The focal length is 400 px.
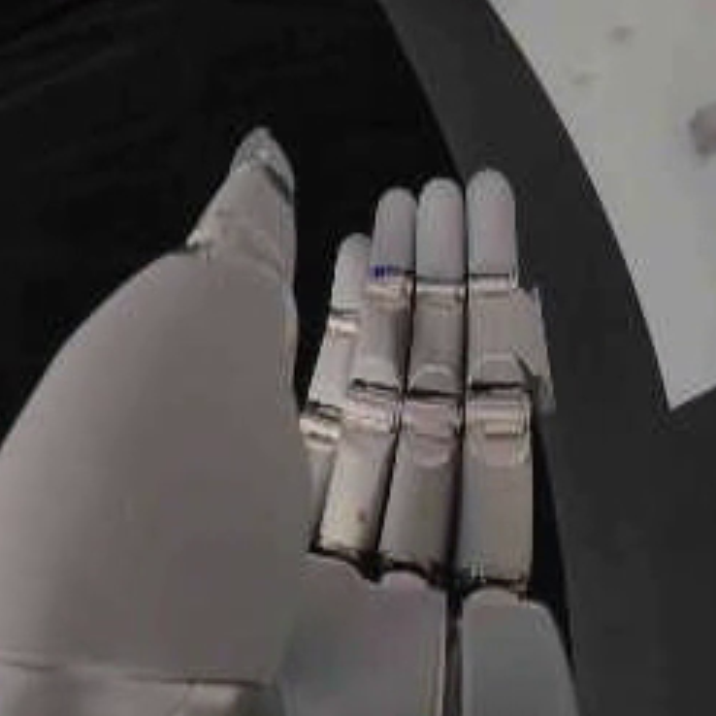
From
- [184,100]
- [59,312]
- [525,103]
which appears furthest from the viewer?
[184,100]

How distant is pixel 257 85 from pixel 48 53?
0.854 m

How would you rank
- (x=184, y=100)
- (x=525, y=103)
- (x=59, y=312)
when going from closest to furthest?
(x=525, y=103)
(x=59, y=312)
(x=184, y=100)

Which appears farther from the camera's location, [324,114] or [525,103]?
[324,114]

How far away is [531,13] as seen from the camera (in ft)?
0.790

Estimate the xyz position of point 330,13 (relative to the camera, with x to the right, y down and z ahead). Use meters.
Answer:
(-0.035, -0.849, 1.054)

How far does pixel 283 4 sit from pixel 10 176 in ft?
3.104

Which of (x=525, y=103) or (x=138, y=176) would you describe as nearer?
(x=525, y=103)

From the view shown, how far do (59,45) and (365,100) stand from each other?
1.111m

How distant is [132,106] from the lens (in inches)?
33.32

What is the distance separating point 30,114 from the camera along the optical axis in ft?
2.656

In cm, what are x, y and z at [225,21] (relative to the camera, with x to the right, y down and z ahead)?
(-36.2, -84.2, 100.4)

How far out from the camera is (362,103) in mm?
918

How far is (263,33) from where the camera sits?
0.989 m

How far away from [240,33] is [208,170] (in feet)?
1.577

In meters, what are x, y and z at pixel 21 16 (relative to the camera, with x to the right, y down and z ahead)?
(-1.288, -1.144, 0.949)

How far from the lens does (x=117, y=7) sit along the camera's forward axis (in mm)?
1023

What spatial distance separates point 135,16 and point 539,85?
138.9 centimetres

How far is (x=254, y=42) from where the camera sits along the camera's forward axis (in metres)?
0.974

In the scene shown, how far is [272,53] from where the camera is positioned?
95.9 cm

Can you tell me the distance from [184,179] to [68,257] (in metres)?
0.299

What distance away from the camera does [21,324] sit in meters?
0.613

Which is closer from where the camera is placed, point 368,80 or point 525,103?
point 525,103
